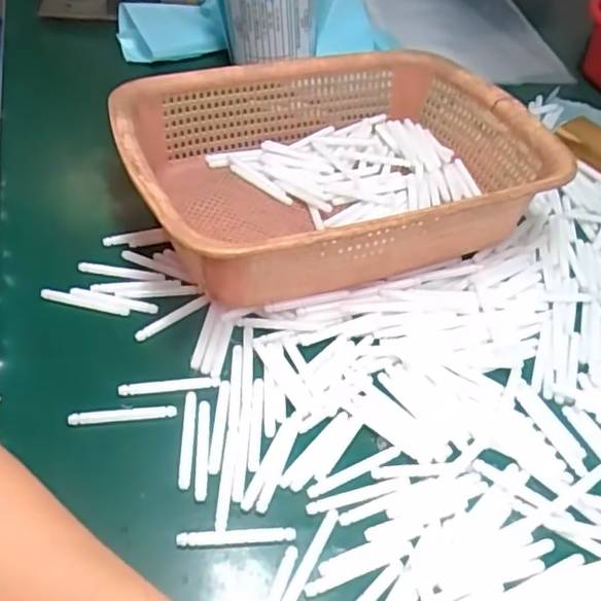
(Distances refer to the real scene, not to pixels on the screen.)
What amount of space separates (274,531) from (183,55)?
48.2 centimetres

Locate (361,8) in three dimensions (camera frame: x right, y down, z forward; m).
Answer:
(0.064, -0.305, 0.652)

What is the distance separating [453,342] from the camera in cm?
39.8

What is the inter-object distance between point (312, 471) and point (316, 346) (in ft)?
0.280

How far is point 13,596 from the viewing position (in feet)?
0.751

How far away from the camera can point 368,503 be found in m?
0.326

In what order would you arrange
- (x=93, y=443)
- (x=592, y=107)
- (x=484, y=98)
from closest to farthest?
1. (x=93, y=443)
2. (x=484, y=98)
3. (x=592, y=107)

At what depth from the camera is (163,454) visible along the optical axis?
0.339 meters

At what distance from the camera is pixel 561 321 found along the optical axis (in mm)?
421

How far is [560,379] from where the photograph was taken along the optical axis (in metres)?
0.388

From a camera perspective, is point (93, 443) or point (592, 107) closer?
point (93, 443)

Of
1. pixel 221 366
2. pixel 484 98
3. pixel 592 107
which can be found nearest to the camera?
pixel 221 366

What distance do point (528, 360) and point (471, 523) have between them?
119mm

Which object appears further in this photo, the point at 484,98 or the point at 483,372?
the point at 484,98

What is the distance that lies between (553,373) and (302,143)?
27.2 centimetres

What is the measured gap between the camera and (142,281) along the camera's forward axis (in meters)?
0.418

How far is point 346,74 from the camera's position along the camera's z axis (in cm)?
51.1

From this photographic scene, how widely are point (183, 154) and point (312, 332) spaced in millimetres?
196

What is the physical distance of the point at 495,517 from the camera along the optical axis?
12.79 inches

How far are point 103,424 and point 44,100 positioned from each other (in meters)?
0.409

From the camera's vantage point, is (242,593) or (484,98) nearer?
(242,593)

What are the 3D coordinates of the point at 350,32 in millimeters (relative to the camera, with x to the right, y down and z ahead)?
(51, -275, 639)

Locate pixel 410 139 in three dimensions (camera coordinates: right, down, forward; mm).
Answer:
(94, -137, 532)
